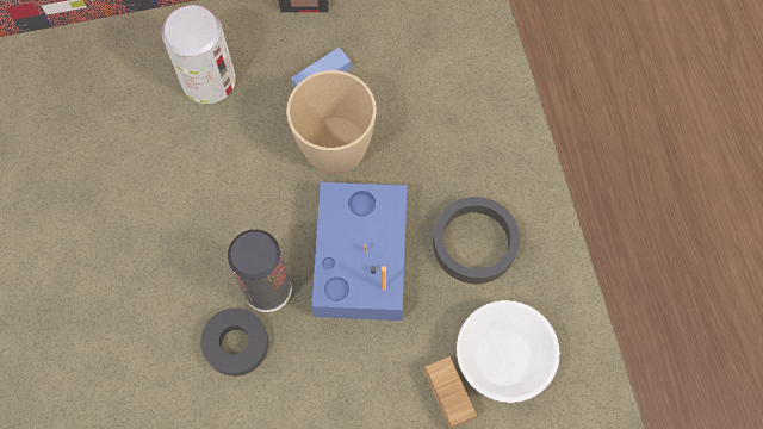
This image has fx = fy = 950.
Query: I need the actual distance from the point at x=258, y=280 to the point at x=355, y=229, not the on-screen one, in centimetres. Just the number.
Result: 14.9
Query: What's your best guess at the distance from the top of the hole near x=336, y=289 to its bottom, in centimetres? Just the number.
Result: 0.9
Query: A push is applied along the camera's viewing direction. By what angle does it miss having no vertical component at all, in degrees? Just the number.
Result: 69
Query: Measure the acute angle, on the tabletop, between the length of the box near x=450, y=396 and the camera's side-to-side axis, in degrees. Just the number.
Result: 67
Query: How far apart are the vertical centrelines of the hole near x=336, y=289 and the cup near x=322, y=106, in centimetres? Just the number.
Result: 19.1
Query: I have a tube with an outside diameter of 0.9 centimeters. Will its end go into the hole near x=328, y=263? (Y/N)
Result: Y
